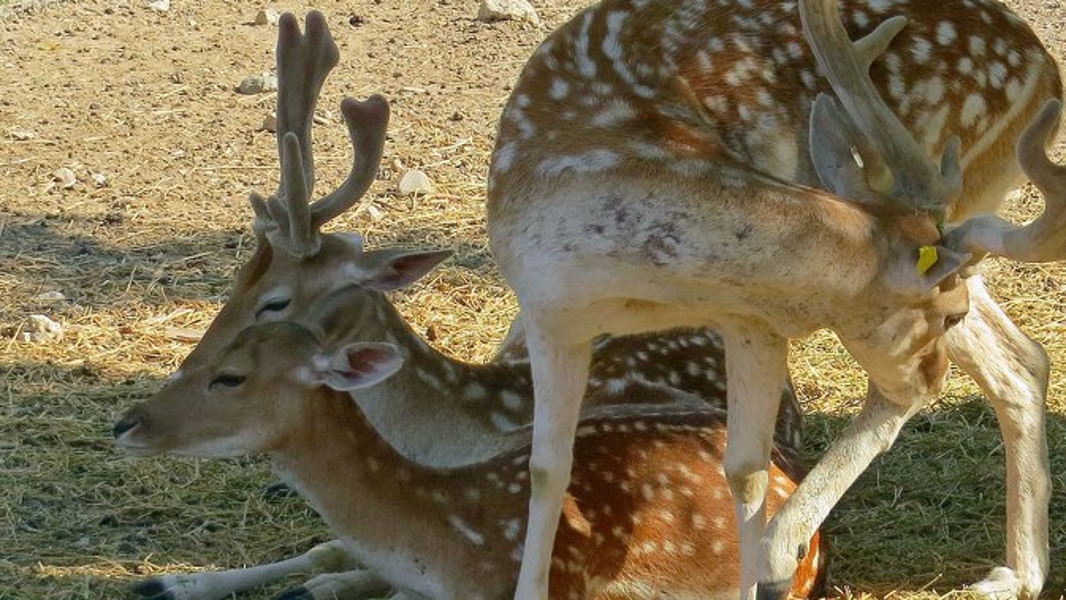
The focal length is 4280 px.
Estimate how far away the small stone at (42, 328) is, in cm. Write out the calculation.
Edges: (21, 326), (64, 332)
Actual size ≈ 13.3 cm
Size in the image = sqrt((64 - 21)^2 + (332 - 326)^2) = 43 px
Distance from the camera = focal length * actual size / size in the image = 4280 * 13.3 / 43 = 1323.8 cm
